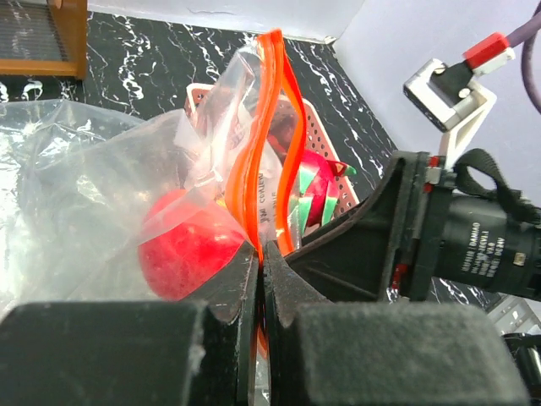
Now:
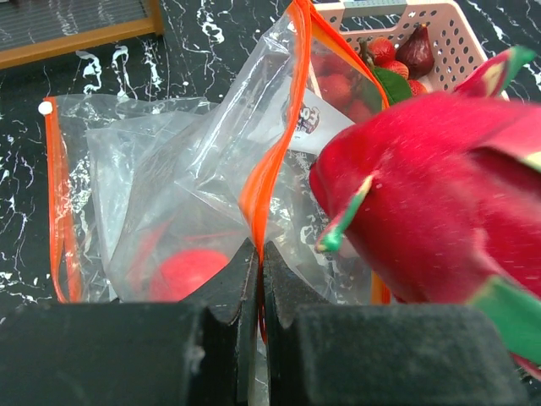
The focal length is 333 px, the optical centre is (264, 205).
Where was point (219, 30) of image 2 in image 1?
[139, 88]
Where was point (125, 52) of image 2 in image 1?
[39, 87]
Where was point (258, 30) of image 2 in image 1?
[175, 96]
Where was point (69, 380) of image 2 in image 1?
on the gripper
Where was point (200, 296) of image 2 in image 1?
on the gripper
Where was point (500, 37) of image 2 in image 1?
[356, 138]
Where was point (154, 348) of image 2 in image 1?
on the gripper
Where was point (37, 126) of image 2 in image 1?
out of view
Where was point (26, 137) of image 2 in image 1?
out of view
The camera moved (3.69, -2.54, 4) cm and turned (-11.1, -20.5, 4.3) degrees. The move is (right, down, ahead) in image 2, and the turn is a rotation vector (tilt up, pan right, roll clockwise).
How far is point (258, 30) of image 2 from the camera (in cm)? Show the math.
Same point in image 1: (175, 96)
Lens distortion: small
Without the rotation = (175, 96) rotated by (11.1, 20.5, -4.3) degrees = (283, 27)
Shift in x = 283 - 258 = 25 px
Pixels from centre = 283 - 264 = 19 px
Depth = (focal length * move right - pixels from centre * move ahead) / shift = (333 * 3.69 - 19 * 4) / 25 = (1228.77 - 76) / 25 = 1152.77 / 25 = 46.1 cm
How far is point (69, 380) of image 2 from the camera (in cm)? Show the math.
Same point in image 1: it moves with the camera, so can't triangulate
Estimated depth ≈ 2.9 cm
